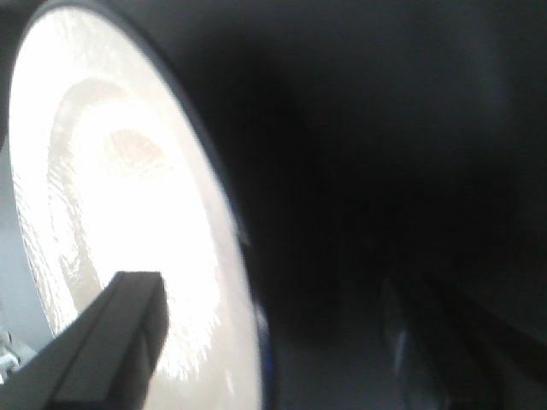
<question>Estimate how far from the lens the surface at (491, 28) is.
[A] 379mm
[B] 197mm
[C] 54mm
[D] 103mm</question>
<answer>[D] 103mm</answer>
<question>Estimate how far from the lens the surface at (91, 358) is.
[A] 72mm
[B] 40mm</question>
<answer>[A] 72mm</answer>
<question>Estimate how far from the lens the surface at (414, 277) is.
[A] 103mm
[B] 153mm</question>
<answer>[A] 103mm</answer>
<question>Estimate how far from the lens the surface at (165, 257) is.
[A] 310mm
[B] 190mm
[C] 116mm
[D] 71mm</question>
<answer>[B] 190mm</answer>
<question>Estimate how far from the lens the surface at (467, 114) is.
[A] 59mm
[B] 110mm</question>
<answer>[B] 110mm</answer>
<question>Estimate how far from the lens the surface at (196, 202) is.
[A] 170mm
[B] 102mm</question>
<answer>[A] 170mm</answer>
<question>Give the depth of the surface at (20, 71) relative to the camera.
[A] 127mm
[B] 201mm
[C] 500mm
[D] 317mm</question>
<answer>[B] 201mm</answer>
